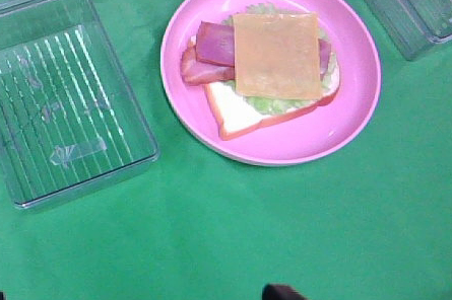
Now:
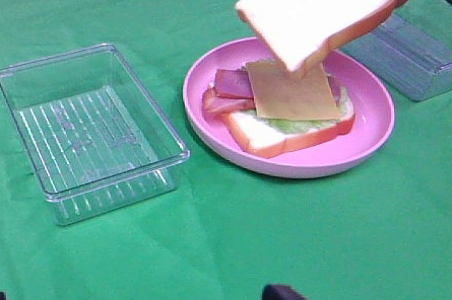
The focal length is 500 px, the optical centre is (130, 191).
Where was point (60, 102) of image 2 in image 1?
[26, 48]
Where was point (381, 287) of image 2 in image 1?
[321, 284]
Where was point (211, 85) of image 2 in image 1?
[193, 41]
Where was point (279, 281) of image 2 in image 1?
[232, 276]
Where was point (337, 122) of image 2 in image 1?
[319, 99]
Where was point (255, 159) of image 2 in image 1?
[229, 148]
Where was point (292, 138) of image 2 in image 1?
[268, 118]
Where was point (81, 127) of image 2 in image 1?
[50, 85]
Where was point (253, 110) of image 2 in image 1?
[233, 82]
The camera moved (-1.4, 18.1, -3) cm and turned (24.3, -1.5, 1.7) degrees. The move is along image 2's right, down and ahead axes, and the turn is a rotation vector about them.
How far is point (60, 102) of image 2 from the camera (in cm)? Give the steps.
Same point in image 1: (26, 48)
Lens distortion: small
Without the rotation = (26, 48) rotated by (-24.3, 1.5, -1.7) degrees = (41, 267)
Parallax in y = 267 - 102 = 165 px
Pixels from centre = 267 - 191 = 76 px
Depth = (focal length · move down - pixels from centre · move ahead) / parallax = (500 · 18.1 - 76 · (-3)) / 165 = (9050 - (-228)) / 165 = 9278 / 165 = 56.2 cm
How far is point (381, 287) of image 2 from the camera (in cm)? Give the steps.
Same point in image 1: (321, 284)
Lens distortion: small
Without the rotation = (321, 284) rotated by (-24.3, 1.5, -1.7) degrees = (382, 534)
Parallax in y = 534 - 287 = 247 px
Pixels from centre = 534 - 191 = 343 px
Depth = (focal length · move down - pixels from centre · move ahead) / parallax = (500 · 18.1 - 343 · (-3)) / 247 = (9050 - (-1029)) / 247 = 10079 / 247 = 40.8 cm
